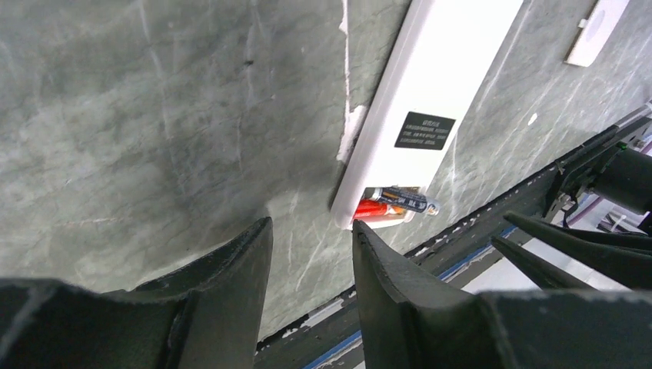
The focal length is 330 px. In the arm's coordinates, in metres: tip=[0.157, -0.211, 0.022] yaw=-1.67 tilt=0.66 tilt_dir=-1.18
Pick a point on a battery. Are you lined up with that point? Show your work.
Battery: at (394, 196)
Where the gripper would land if lowered straight down: (294, 207)
Gap right in the image ≈ 0.048 m
Gap up in the image ≈ -0.001 m
Image right, in the arm's axes = (cos(yaw), sin(yaw)) = (cos(-1.67), sin(-1.67)) = (-0.099, -0.995)
Image up, in the arm's axes = (-sin(yaw), cos(yaw)) = (0.995, -0.099)
Move = gap right * image right + gap up * image up = 0.048 * (-0.099, -0.995) + (-0.001) * (0.995, -0.099) = (-0.006, -0.048) m
Goal = tip + move = (0.157, -0.211) + (-0.006, -0.048) = (0.151, -0.259) m
Distance to move = sqrt((-0.006)^2 + (-0.048)^2) = 0.048 m
Lined up (within 0.02 m)? 0.048 >= 0.02, so no
